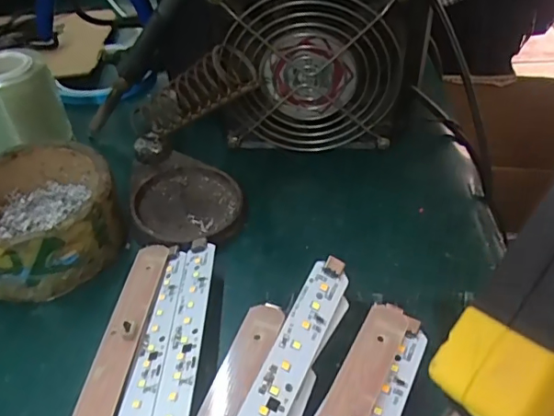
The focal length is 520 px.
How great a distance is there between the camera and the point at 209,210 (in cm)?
32.5

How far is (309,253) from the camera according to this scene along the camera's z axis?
0.297 meters

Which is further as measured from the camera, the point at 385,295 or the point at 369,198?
the point at 369,198

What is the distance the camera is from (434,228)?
0.309m

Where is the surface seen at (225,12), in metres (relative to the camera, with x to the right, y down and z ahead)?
(-0.029, -0.109, 0.293)

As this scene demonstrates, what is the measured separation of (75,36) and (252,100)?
0.726 ft

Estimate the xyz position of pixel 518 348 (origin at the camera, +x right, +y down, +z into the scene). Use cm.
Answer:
(5.9, 3.4, 12.7)

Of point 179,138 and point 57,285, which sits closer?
point 57,285

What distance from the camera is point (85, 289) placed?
0.291m

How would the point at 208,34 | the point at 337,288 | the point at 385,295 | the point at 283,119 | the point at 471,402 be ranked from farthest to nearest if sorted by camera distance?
the point at 283,119 > the point at 208,34 > the point at 385,295 > the point at 337,288 > the point at 471,402

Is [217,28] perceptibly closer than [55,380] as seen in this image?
No

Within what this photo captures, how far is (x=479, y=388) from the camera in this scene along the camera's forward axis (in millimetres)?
129

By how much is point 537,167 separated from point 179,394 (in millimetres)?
797

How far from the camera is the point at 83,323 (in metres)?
0.273

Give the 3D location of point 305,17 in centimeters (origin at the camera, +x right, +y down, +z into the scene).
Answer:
(1.6, -10.5, 28.8)

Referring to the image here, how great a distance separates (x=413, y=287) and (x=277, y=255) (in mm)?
77

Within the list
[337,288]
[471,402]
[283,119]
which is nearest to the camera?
[471,402]

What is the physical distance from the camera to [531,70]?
1340 mm

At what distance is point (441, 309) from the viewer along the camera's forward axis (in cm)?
27.0

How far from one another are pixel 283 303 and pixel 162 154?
132mm

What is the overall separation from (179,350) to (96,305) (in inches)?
2.66

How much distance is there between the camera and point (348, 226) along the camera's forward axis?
31.4 cm

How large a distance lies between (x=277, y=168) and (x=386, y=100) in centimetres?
8.4
